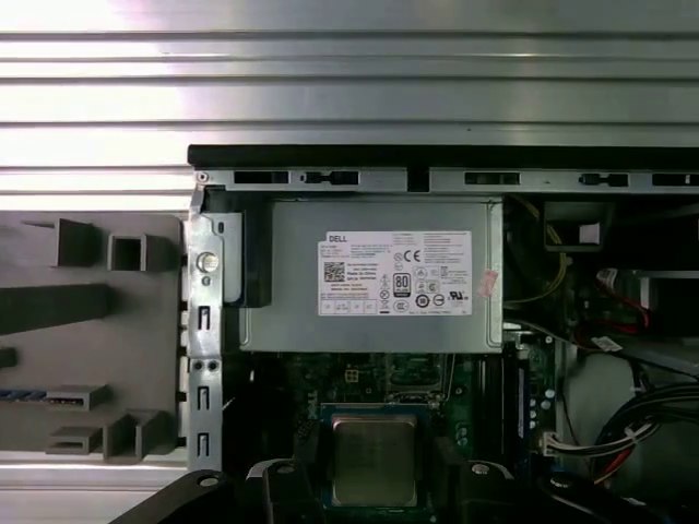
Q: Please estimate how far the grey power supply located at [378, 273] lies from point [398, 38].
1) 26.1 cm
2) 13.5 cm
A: 1
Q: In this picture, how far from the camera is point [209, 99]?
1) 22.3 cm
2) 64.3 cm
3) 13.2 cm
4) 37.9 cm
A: 4
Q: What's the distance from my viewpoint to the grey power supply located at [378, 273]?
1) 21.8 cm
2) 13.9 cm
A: 1
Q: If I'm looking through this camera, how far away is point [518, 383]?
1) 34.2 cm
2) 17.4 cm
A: 1
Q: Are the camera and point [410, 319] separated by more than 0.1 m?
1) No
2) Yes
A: 2
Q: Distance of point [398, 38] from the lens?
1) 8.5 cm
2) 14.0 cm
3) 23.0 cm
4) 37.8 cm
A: 4
